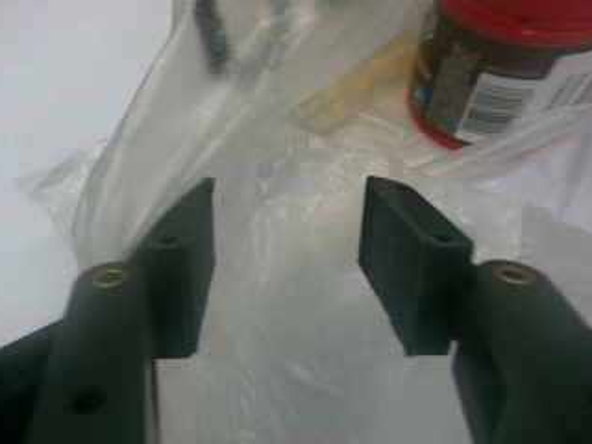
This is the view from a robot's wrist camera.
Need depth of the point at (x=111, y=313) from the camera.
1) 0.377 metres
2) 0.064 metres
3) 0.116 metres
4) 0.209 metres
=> 2
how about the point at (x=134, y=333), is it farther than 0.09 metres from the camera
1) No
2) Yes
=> 1
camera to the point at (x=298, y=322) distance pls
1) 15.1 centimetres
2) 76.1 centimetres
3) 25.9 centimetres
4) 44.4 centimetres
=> 1
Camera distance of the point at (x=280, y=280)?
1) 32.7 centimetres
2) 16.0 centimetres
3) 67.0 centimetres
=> 2
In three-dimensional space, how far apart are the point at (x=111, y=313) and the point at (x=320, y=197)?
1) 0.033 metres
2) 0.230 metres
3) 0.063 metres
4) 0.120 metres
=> 4
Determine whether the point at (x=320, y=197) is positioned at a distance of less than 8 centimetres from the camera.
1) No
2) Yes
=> 1
